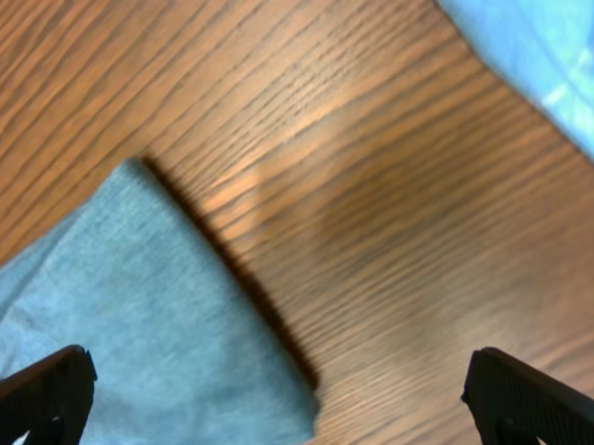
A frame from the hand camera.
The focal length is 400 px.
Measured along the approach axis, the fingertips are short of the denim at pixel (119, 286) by 0.109 meters.
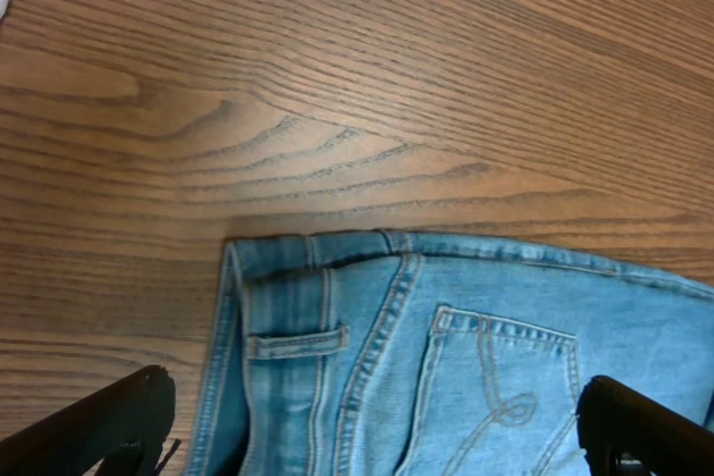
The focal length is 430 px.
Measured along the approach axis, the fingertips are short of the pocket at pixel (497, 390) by 0.130 meters.
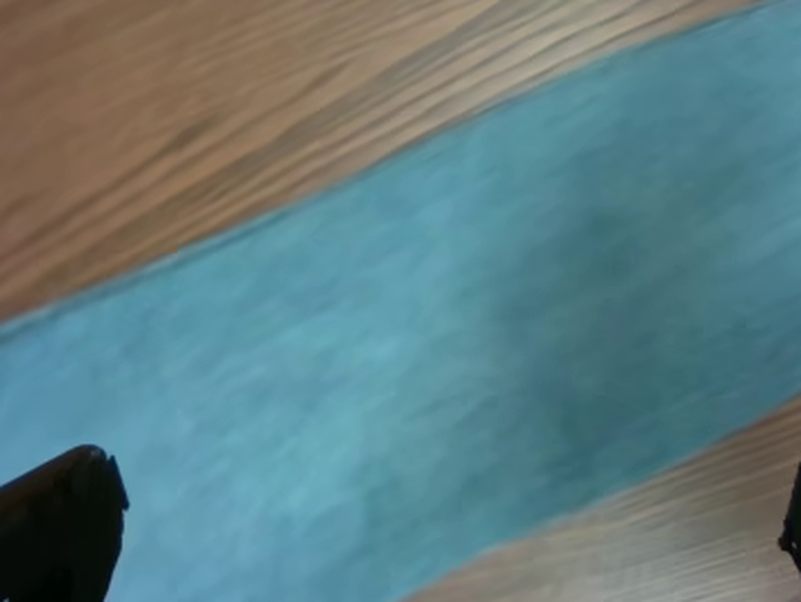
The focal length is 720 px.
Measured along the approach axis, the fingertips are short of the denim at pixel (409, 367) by 0.198 meters.
